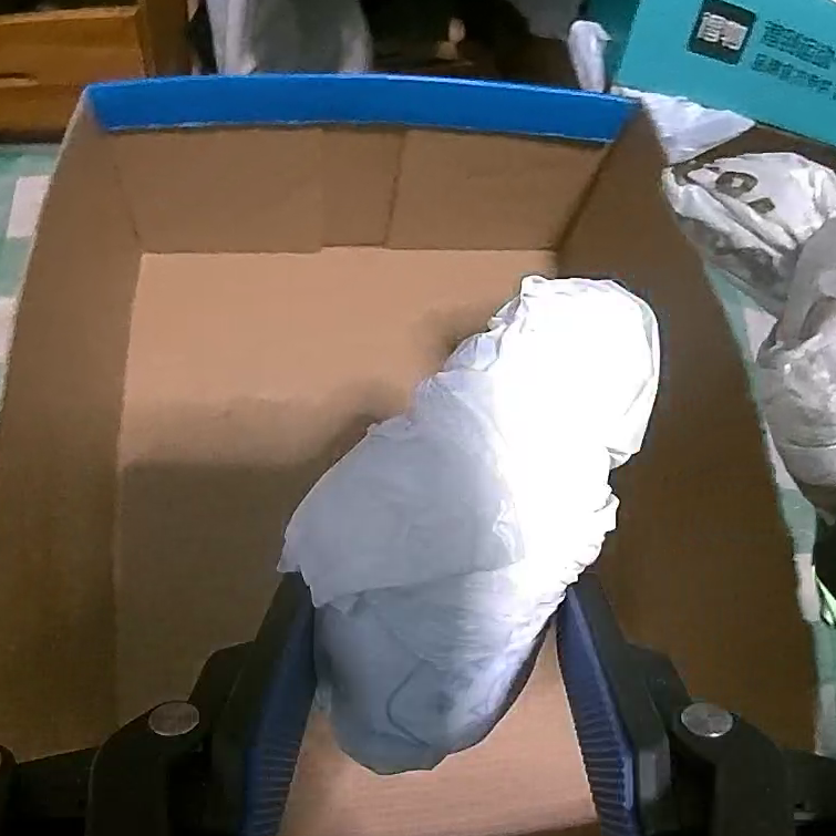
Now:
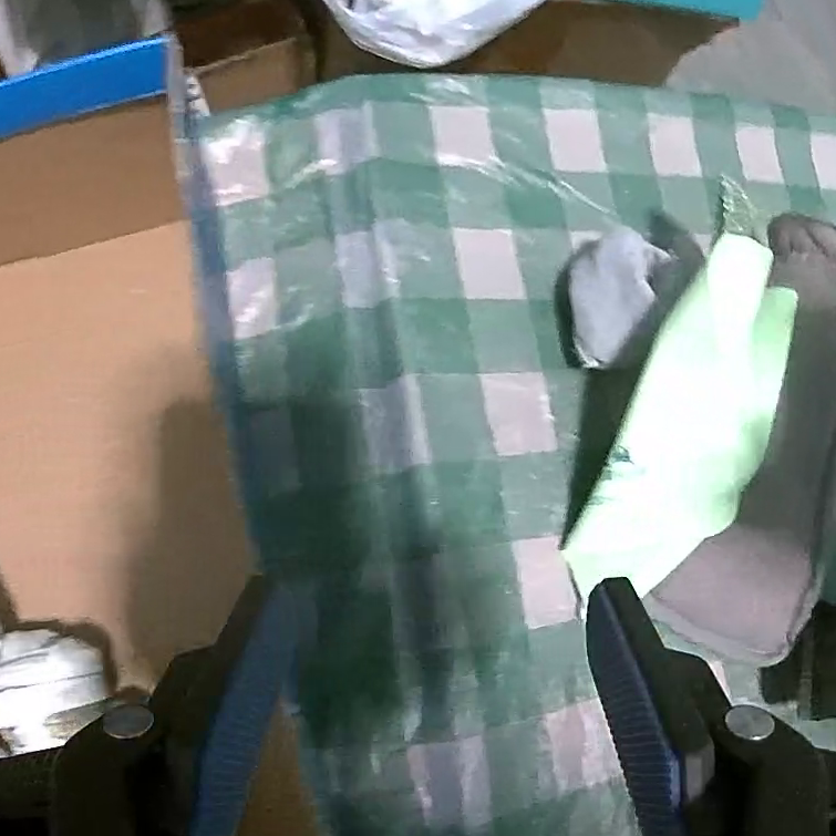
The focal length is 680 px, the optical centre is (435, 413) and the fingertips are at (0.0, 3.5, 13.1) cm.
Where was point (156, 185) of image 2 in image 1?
[538, 216]
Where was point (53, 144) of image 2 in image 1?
[488, 152]
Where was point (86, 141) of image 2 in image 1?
[515, 159]
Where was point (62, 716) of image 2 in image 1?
[493, 701]
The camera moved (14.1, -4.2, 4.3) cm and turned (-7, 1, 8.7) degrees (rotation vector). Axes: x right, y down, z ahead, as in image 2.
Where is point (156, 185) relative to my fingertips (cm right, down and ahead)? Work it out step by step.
Same point in image 1: (538, 216)
Lens distortion: too large to triangulate
Depth ≈ 25.6 cm
Right of the camera ≈ -11.7 cm
Down from the camera ≈ -9.6 cm
From the fingertips = (right, down, depth) - fingertips = (-11.7, -9.6, 25.6) - (0.0, 3.5, 13.1) = (-11.7, -13.1, 12.5) cm
Is that point where the fingertips would close? no
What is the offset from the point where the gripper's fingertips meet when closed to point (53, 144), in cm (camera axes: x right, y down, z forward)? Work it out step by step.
Same point in image 1: (488, 152)
Lens distortion: too large to triangulate
Depth ≈ 21.0 cm
Right of the camera ≈ -14.3 cm
Down from the camera ≈ -10.1 cm
From the fingertips = (right, down, depth) - fingertips = (-14.3, -10.1, 21.0) - (0.0, 3.5, 13.1) = (-14.3, -13.6, 7.9) cm
Is that point where the fingertips would close? no
